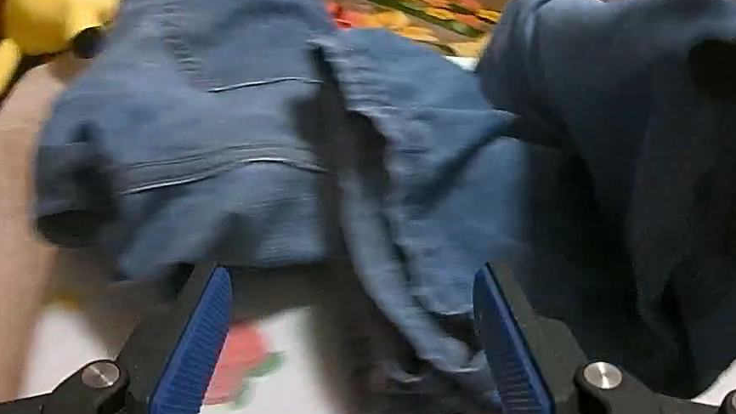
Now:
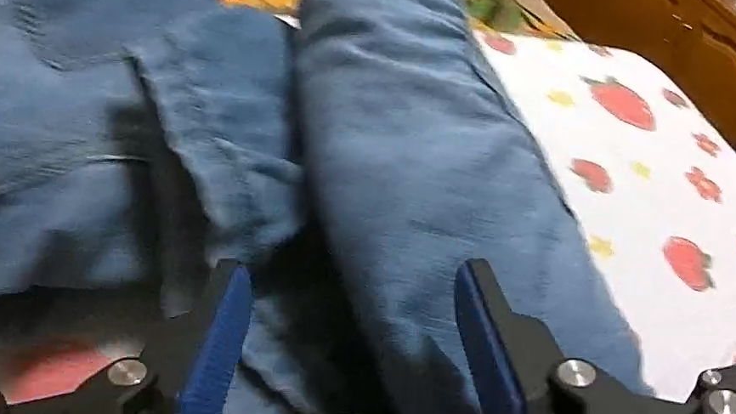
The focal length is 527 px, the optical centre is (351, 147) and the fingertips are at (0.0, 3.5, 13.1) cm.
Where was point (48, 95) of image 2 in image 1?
[209, 111]
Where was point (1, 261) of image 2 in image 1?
[180, 239]
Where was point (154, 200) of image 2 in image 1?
[322, 191]
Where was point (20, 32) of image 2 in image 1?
[174, 61]
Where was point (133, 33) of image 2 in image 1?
[276, 65]
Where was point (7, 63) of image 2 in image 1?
[167, 85]
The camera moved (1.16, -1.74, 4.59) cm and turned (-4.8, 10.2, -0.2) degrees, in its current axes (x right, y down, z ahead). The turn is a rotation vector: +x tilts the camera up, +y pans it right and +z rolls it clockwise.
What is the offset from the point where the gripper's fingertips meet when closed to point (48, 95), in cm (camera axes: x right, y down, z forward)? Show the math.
In image 1: (209, 111)
Lens distortion: too large to triangulate
Estimated depth ≈ 19.1 cm
Right of the camera ≈ -12.5 cm
Down from the camera ≈ -2.1 cm
Offset = (right, down, depth) - fingertips = (-12.5, -2.1, 19.1) - (0.0, 3.5, 13.1) = (-12.5, -5.6, 6.0) cm
Between the fingers? no
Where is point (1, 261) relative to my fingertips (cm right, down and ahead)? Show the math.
In image 1: (180, 239)
Lens distortion: too large to triangulate
Estimated depth ≈ 14.4 cm
Right of the camera ≈ -11.6 cm
Down from the camera ≈ 3.8 cm
Offset = (right, down, depth) - fingertips = (-11.6, 3.8, 14.4) - (0.0, 3.5, 13.1) = (-11.6, 0.3, 1.3) cm
Between the fingers? no
